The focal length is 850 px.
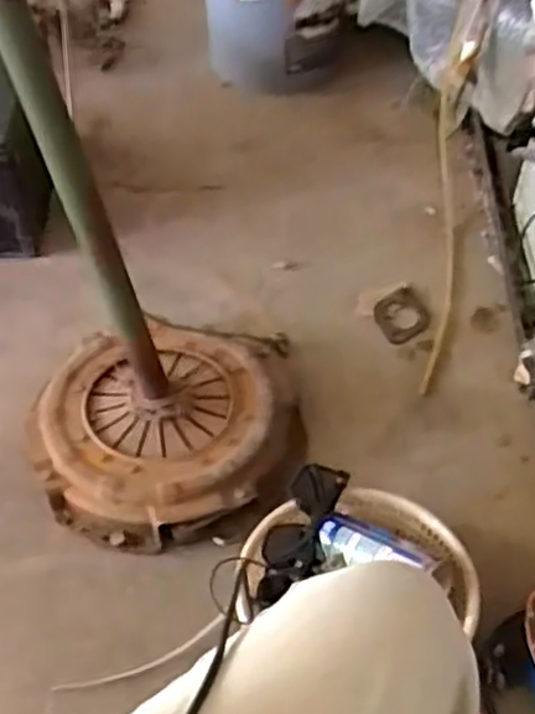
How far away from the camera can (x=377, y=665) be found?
0.423m

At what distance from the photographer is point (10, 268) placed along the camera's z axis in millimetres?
1395

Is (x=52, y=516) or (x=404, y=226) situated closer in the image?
(x=52, y=516)

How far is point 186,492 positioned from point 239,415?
0.123 m

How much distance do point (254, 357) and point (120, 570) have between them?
0.339 m

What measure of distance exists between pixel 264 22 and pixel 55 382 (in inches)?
35.14

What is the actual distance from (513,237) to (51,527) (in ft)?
2.780

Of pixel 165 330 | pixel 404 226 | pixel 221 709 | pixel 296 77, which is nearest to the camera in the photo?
pixel 221 709

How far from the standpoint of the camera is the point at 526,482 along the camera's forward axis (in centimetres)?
106.9

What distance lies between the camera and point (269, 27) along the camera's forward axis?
1683 millimetres

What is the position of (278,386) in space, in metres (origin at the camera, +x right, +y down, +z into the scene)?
(0.014, 0.040, 1.138)

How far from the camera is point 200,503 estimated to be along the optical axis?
1.006 metres

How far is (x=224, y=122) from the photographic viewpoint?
1671mm

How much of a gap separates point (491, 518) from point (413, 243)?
54.8cm

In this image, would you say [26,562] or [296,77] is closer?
[26,562]

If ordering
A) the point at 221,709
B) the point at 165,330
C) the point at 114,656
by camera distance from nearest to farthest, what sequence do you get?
the point at 221,709 < the point at 114,656 < the point at 165,330

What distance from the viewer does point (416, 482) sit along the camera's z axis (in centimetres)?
108.1

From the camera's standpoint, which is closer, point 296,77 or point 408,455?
point 408,455

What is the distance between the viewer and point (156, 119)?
1698 millimetres

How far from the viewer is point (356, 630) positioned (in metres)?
0.433

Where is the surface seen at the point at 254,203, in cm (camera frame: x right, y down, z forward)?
(-2.3, -25.6, 148.7)

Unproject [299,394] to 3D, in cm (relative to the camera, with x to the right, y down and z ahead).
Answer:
(4.3, 5.3, 116.2)

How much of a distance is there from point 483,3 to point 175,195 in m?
0.559
